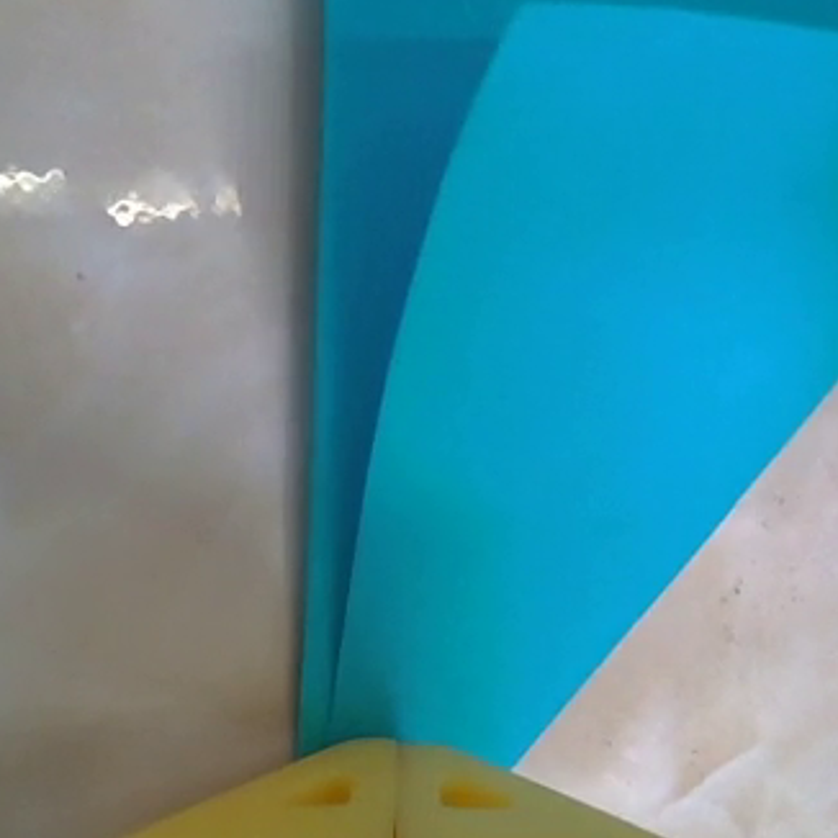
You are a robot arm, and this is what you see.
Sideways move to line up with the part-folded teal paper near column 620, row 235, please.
2.0 cm to the right, approximately.
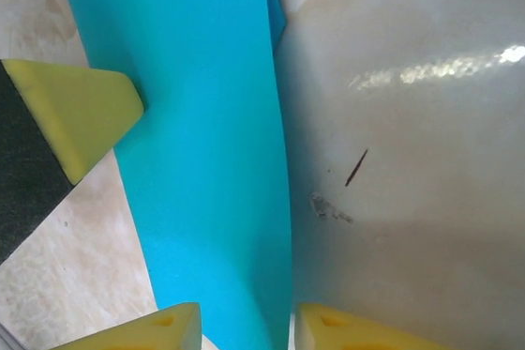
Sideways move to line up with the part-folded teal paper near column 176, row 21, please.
2.0 cm to the left, approximately.
